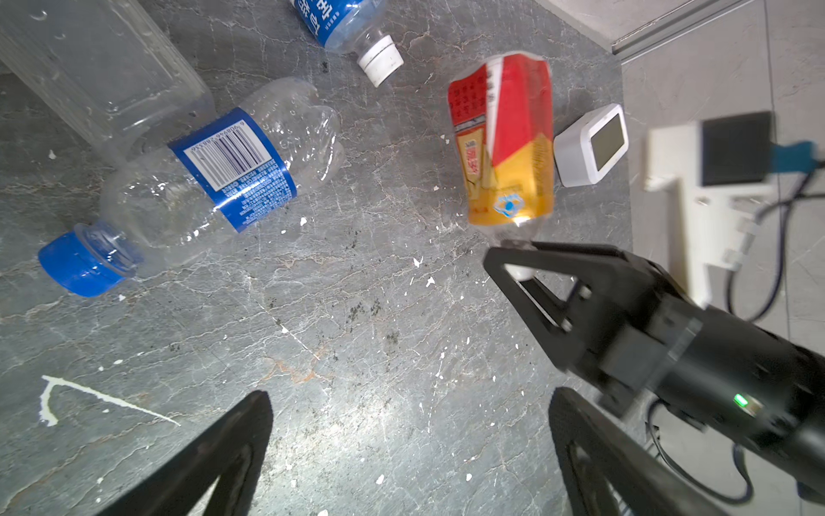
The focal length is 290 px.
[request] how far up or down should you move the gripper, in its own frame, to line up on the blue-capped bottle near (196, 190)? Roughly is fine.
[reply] up: 4cm
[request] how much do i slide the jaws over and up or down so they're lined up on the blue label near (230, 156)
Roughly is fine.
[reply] left: 9cm, up: 6cm
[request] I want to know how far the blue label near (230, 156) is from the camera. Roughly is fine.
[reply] roughly 15cm
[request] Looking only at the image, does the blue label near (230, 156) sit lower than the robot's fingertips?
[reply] no
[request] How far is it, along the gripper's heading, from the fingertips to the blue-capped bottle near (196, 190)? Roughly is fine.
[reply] roughly 8cm
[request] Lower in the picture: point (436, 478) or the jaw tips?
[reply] point (436, 478)
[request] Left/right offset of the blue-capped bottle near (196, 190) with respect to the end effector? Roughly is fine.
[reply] left: 11cm
